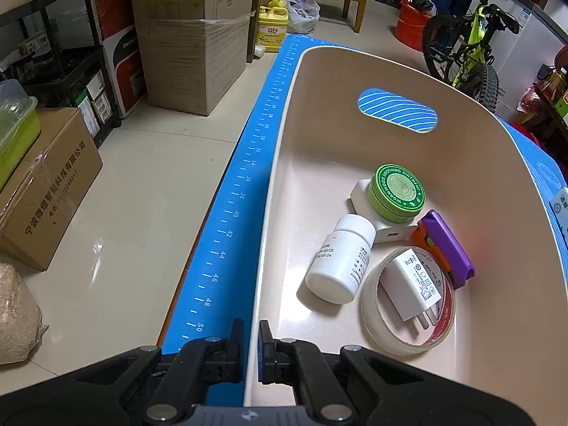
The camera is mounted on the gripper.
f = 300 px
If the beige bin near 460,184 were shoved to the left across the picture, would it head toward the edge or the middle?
the middle

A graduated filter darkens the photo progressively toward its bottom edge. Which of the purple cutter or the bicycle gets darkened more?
the purple cutter

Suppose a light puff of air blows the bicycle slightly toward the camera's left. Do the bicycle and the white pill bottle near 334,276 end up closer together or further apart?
closer together

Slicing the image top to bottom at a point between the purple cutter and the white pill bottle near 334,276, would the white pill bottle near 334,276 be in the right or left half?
left

